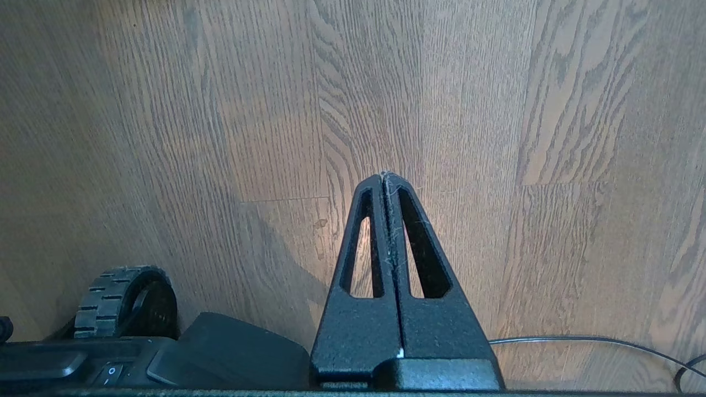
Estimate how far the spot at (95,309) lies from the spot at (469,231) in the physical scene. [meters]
0.482 m

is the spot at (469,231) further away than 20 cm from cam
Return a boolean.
true

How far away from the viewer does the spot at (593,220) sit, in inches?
19.1 in

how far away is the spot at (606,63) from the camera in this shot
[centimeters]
40.6 cm

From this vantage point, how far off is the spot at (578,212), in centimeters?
47.9 cm

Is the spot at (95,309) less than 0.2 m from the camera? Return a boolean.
false

